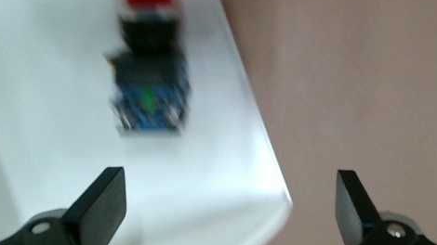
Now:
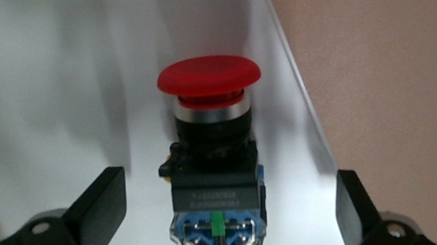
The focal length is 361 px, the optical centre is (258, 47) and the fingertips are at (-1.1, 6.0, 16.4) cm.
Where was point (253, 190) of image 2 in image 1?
[174, 72]
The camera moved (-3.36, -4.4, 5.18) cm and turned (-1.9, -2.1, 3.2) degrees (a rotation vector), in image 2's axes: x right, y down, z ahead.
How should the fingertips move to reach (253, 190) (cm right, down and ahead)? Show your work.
In image 1: (174, 72)
Lens distortion: small
With the camera's turn undone = (174, 72) rotated by (1.9, 2.1, -3.2) degrees = (189, 64)
Disparity in y = 64 - 190 = -126 px
Pixels from centre = 64 - 47 = 17 px
Depth = (focal length * move down - pixels from centre * move ahead) / disparity = (361 * (-4.4) - 17 * 5.18) / (-126) = (-1588.4 - 88.06) / (-126) = -1676.46 / (-126) = 13.3 cm
Right of the camera = (x - centre x) * depth / focal length = (253 - 258) * 13.3 / 361 = -0.2 cm
Down from the camera = (y - centre y) * depth / focal length = (190 - 47) * 13.3 / 361 = 5.3 cm
Offset = (right, down, depth) - fingertips = (-0.2, 5.3, 13.3) - (-1.1, 6.0, 16.4) = (0.9, -0.7, -3.1) cm
If I closed now, would that point be between the fingertips? maybe
